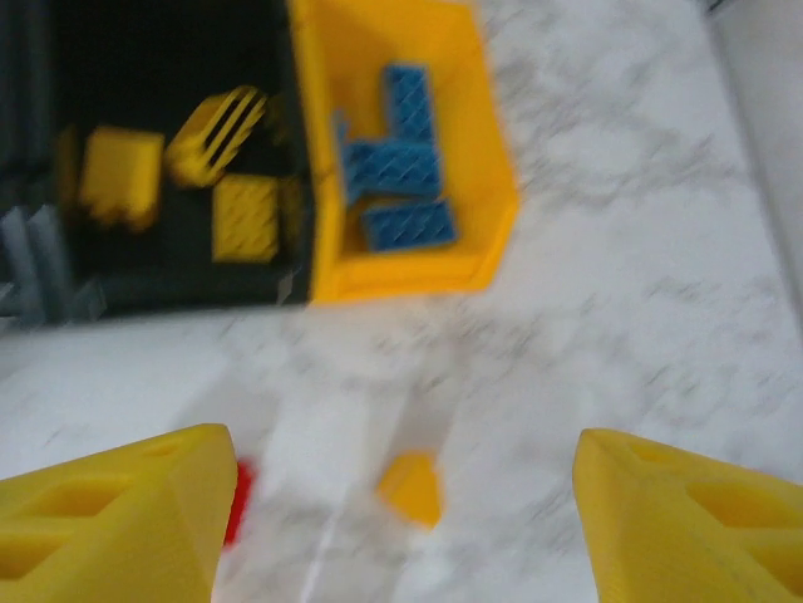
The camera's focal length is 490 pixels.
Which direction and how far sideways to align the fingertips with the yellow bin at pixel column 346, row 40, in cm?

4.1 left

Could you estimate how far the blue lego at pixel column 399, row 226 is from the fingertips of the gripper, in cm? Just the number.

23.5

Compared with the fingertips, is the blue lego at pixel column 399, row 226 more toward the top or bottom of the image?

Top

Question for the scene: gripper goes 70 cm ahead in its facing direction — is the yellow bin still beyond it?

No

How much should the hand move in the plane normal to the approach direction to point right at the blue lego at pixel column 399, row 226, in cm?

0.5 left / 4.3 down

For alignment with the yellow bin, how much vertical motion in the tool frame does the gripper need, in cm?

6.2 up

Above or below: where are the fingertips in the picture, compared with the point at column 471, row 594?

Above

